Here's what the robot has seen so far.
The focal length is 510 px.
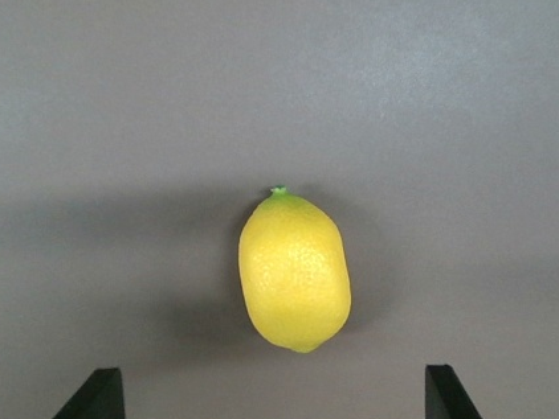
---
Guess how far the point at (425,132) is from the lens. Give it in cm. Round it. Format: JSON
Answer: {"value_cm": 30}
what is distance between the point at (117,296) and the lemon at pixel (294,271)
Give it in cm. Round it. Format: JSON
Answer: {"value_cm": 13}
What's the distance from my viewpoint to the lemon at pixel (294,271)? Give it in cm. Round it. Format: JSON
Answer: {"value_cm": 26}
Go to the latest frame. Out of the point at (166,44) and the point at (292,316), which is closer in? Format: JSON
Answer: {"value": "point at (292,316)"}
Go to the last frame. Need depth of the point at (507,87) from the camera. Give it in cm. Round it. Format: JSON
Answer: {"value_cm": 30}
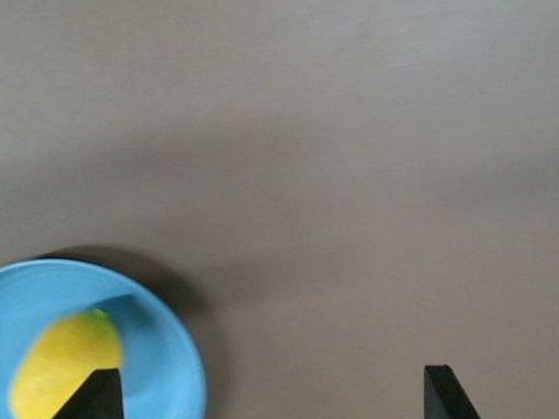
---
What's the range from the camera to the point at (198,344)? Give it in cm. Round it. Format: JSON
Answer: {"value_cm": 40}
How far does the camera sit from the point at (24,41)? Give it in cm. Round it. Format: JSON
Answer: {"value_cm": 35}
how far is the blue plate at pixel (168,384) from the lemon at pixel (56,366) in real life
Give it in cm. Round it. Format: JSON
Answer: {"value_cm": 9}
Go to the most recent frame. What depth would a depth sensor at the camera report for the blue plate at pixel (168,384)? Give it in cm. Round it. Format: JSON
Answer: {"value_cm": 40}
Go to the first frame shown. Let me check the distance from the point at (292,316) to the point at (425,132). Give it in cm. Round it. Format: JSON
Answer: {"value_cm": 13}
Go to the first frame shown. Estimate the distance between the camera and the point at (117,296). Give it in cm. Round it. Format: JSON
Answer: {"value_cm": 33}
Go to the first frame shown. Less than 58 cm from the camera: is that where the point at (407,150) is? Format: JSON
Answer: {"value": true}
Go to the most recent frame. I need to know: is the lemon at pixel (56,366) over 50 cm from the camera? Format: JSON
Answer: {"value": false}
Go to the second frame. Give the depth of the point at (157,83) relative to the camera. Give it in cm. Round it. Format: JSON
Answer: {"value_cm": 35}
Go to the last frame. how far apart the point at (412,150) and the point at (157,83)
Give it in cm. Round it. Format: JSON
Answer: {"value_cm": 18}
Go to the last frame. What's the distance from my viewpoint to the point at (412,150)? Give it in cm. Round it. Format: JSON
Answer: {"value_cm": 36}
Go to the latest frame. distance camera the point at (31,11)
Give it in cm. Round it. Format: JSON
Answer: {"value_cm": 34}
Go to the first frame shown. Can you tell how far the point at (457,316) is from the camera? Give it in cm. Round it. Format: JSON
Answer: {"value_cm": 32}
